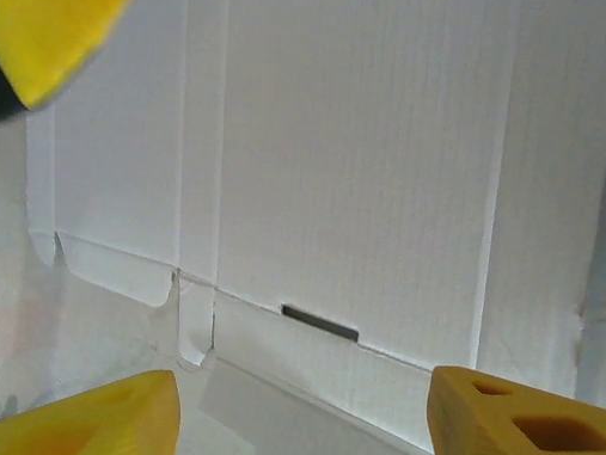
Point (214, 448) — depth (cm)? 24.6
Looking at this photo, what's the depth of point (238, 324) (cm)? 22.7
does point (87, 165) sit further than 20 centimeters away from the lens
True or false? true
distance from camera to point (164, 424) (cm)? 8.6
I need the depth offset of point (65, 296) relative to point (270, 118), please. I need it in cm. 12.9
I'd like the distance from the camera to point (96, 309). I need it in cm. 30.8
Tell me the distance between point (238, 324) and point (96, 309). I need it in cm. 13.3
